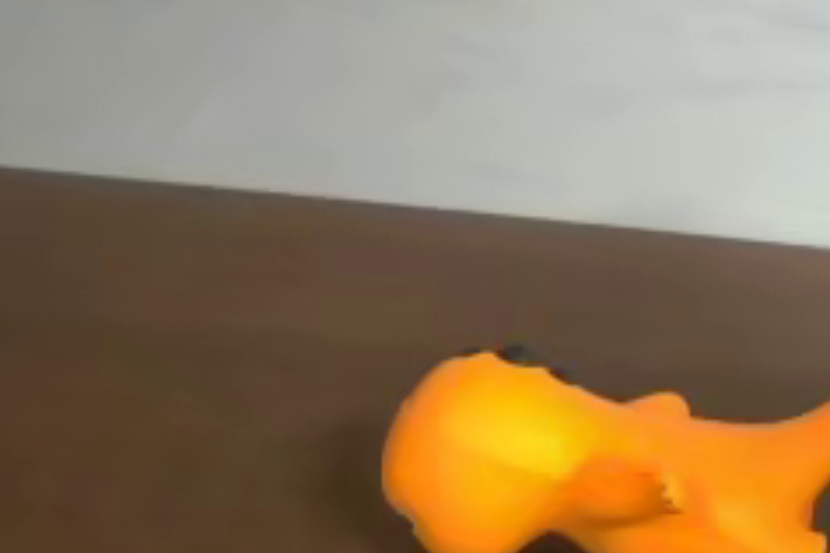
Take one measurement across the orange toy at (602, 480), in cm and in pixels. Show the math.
Real size ~ 12.7 cm
Edges: (387, 461), (812, 500)
Size in pixels = sqrt((812 - 387)**2 + (500 - 461)**2) = 427 px
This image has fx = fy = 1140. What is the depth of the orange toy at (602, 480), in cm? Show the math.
Distance from the camera = focal length * real size / size in pixels = 1140 * 12.7 / 427 = 33.9 cm
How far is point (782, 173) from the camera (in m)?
0.603
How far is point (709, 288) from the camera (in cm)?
56.3
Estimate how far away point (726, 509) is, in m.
0.325
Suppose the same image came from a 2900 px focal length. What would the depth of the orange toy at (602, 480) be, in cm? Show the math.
Distance from the camera = focal length * real size / size in pixels = 2900 * 12.7 / 427 = 86.3 cm
